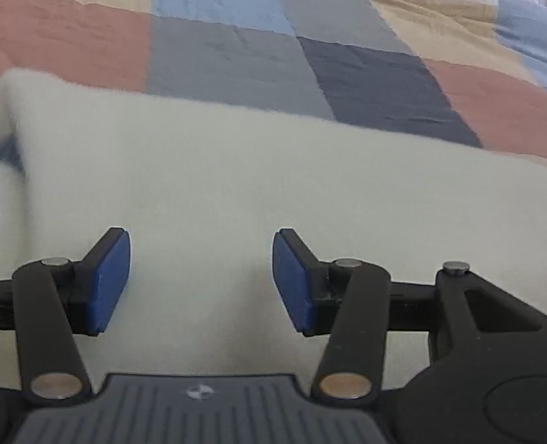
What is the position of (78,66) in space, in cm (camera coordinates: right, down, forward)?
(-16.7, -13.1, 38.1)

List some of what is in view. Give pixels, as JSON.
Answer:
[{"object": "fluffy cream-white fleece garment", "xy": [269, 187]}]

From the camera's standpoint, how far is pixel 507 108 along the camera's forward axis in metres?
0.56

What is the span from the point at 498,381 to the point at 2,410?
6.9 cm

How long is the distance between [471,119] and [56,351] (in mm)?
522

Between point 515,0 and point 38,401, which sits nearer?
point 38,401

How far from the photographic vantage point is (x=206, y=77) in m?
0.43

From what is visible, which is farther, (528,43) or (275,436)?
(528,43)

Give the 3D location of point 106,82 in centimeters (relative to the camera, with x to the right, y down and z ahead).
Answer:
(-13.9, -11.5, 38.0)

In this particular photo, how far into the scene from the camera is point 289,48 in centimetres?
50.9

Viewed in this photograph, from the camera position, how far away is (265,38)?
514 millimetres

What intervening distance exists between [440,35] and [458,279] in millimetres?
659

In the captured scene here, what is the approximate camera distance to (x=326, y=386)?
2.68 inches

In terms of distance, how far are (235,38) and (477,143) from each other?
280mm

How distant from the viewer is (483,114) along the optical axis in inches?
20.53

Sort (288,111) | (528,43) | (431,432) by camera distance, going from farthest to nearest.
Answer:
(528,43), (288,111), (431,432)

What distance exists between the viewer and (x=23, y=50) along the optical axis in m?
0.37

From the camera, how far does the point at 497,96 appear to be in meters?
0.57
